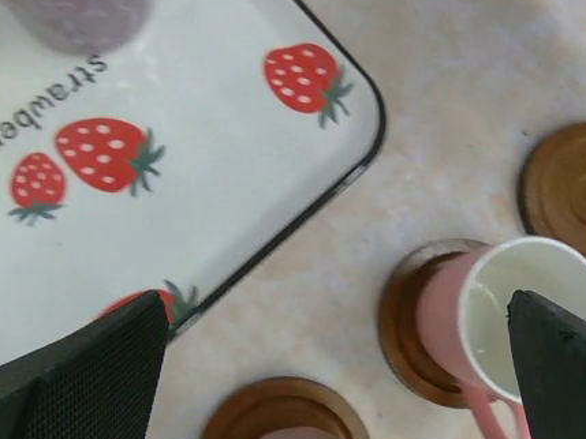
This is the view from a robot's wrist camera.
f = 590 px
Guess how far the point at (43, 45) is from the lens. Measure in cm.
38.2 centimetres
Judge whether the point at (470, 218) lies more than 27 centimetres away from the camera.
yes
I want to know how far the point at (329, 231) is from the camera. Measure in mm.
386 millimetres
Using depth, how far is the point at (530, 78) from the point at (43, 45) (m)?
0.332 metres
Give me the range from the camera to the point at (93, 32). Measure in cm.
35.3 centimetres
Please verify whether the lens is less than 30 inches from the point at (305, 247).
yes
